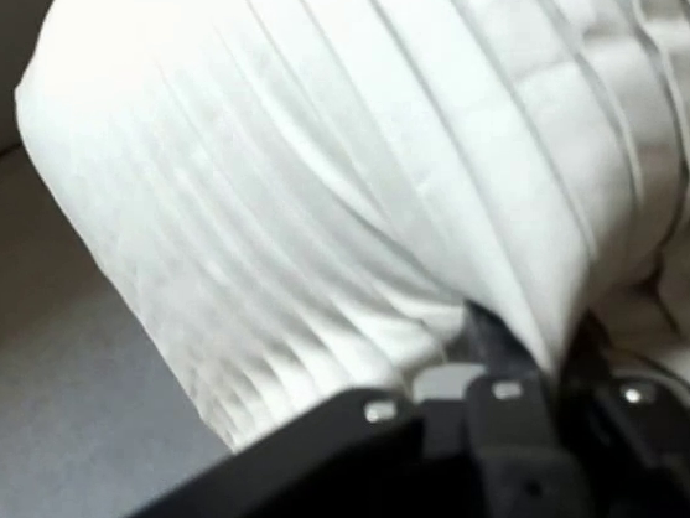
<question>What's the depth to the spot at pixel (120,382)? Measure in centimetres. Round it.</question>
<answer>About 52 centimetres from the camera.</answer>
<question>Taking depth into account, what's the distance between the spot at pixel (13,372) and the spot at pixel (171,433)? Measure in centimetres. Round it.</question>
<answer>I get 10 centimetres.</answer>
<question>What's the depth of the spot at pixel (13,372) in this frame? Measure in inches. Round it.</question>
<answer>Close to 21 inches.</answer>
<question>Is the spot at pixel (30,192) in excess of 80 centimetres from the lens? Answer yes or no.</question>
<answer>No.</answer>
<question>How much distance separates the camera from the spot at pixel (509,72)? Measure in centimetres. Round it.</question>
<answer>Its depth is about 16 centimetres.</answer>
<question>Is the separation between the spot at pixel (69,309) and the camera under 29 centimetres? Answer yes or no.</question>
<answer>No.</answer>
